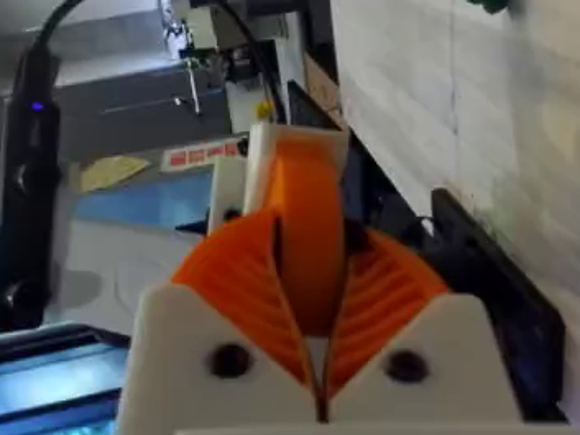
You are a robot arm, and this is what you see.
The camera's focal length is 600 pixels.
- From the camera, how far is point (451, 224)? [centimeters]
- About 48.3 centimeters
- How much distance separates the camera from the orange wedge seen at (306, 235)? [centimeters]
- About 18.3 centimeters
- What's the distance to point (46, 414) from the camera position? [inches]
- About 128.1 inches
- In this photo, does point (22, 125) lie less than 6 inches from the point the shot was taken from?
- No
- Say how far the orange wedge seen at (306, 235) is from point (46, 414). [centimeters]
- About 348.9 centimeters
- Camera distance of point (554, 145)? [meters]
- About 0.316 meters
